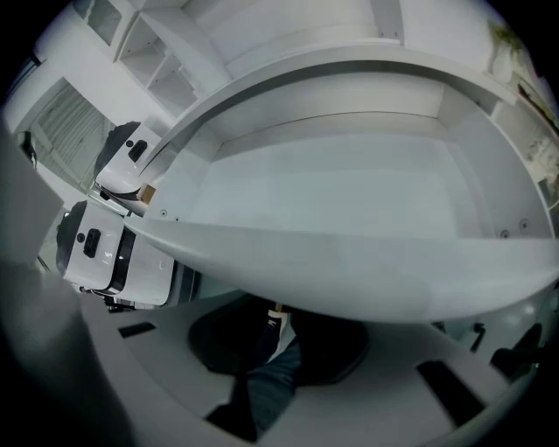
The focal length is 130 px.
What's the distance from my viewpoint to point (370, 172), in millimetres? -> 141 mm
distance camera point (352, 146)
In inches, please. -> 6.5 in
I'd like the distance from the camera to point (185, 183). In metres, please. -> 0.251 m
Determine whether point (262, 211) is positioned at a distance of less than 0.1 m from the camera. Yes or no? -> no
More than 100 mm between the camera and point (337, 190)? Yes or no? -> yes
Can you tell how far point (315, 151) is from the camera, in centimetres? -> 18.6 cm
